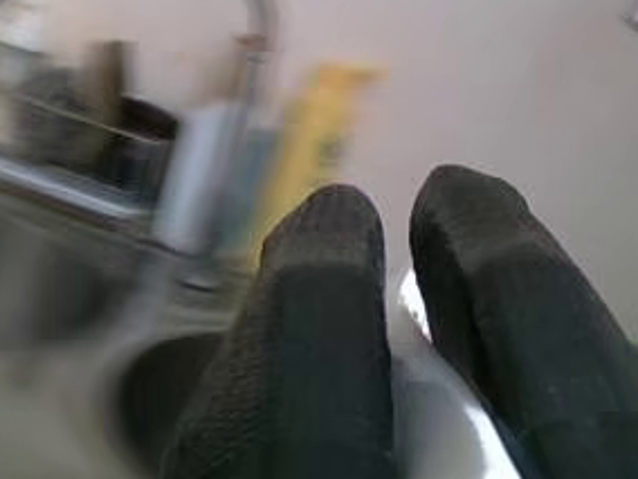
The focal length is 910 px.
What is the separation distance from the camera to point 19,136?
2.470ft

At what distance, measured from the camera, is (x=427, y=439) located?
6.6cm

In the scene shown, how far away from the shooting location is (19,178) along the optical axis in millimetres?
742

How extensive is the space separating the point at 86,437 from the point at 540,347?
35.4cm

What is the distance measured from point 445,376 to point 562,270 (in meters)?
0.01

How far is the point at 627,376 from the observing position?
6.5 cm

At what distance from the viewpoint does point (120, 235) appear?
0.73 metres

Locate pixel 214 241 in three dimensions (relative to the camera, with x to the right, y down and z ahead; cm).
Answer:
(-8.2, 0.1, 71.6)

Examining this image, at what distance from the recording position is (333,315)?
0.07 metres

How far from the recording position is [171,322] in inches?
23.14

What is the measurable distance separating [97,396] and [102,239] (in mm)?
286

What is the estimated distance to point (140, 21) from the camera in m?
0.78

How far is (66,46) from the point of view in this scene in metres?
0.80

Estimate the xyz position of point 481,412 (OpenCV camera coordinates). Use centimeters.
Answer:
(1.2, 1.2, 6.6)

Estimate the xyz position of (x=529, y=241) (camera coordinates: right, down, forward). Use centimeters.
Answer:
(1.8, 0.0, 7.8)
